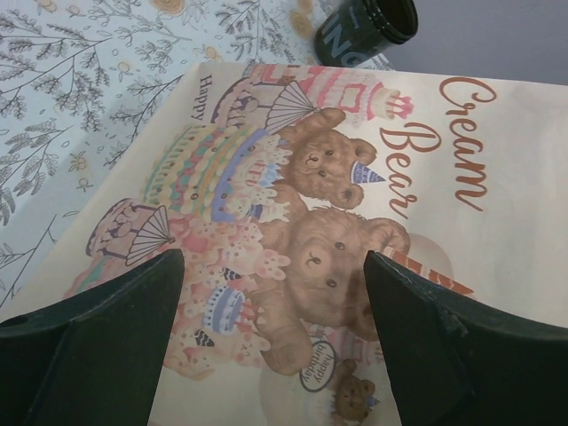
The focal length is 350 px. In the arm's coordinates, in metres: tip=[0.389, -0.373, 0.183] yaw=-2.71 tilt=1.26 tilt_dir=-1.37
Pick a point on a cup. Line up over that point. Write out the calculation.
Cup: at (364, 27)
Where the gripper would land: (255, 262)
Gap right in the picture ≈ 0.166 m
Gap up in the picture ≈ 0.286 m
Picture right, in the arm's axes = (cos(yaw), sin(yaw)) = (cos(-2.71), sin(-2.71)) = (-0.908, -0.418)
Picture up, in the arm's axes = (-sin(yaw), cos(yaw)) = (0.418, -0.908)
Move = gap right × picture right + gap up × picture up = 0.166 × (-0.908, -0.418) + 0.286 × (0.418, -0.908) = (-0.031, -0.329) m
Goal = tip + move = (0.389, -0.373) + (-0.031, -0.329) = (0.358, -0.702) m
Distance to move = √((-0.031)² + (-0.329)²) = 0.330 m
Lined up before the move (within 0.02 m)? 0.330 ≥ 0.02, so no
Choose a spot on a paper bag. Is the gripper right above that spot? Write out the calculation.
Paper bag: at (277, 172)
Where the gripper would land: (255, 262)
Gap right in the picture ≈ 0.014 m
Gap up in the picture ≈ 0.051 m
Picture right, in the arm's axes = (cos(yaw), sin(yaw)) = (cos(-2.71), sin(-2.71)) = (-0.908, -0.418)
Picture up, in the arm's axes = (-sin(yaw), cos(yaw)) = (0.418, -0.908)
Move = gap right × picture right + gap up × picture up = 0.014 × (-0.908, -0.418) + 0.051 × (0.418, -0.908) = (0.009, -0.052) m
Goal = tip + move = (0.389, -0.373) + (0.009, -0.052) = (0.398, -0.425) m
Distance to move = √(0.009² + (-0.052)²) = 0.053 m
Lined up (within 0.02 m)? 0.053 ≥ 0.02, so no
